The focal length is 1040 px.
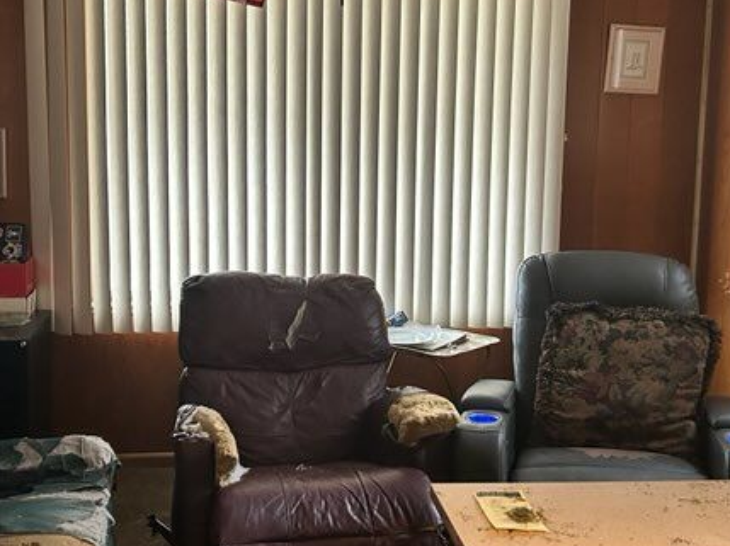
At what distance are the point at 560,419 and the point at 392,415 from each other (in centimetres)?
59

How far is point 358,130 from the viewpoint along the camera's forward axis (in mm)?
4451

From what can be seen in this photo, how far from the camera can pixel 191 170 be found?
14.3 feet

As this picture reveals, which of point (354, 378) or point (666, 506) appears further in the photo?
point (354, 378)

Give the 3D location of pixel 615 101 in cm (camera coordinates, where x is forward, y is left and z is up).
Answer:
(461, -110, 76)

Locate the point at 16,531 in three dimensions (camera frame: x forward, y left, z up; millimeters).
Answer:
(2735, 913, -676)

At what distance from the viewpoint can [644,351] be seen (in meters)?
3.55

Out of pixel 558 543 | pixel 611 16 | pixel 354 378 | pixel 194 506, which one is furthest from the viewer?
pixel 611 16

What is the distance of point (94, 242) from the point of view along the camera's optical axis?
436 cm

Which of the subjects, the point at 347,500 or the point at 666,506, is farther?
the point at 347,500

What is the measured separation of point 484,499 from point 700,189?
8.31 ft

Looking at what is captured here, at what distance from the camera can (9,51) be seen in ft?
13.8

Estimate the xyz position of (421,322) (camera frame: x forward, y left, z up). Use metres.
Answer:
(4.61, -0.25, -0.22)

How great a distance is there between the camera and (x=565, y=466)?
333 centimetres

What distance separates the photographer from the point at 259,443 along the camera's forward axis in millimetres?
3613

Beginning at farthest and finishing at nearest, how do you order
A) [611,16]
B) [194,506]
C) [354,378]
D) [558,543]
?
1. [611,16]
2. [354,378]
3. [194,506]
4. [558,543]

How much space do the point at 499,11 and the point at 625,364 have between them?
5.60 ft

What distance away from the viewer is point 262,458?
3.60 metres

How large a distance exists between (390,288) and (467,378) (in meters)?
0.56

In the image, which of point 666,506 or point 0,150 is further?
point 0,150

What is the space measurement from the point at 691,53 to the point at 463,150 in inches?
43.4

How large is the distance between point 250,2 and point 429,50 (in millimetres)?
788

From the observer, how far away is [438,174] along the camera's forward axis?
4.52 metres
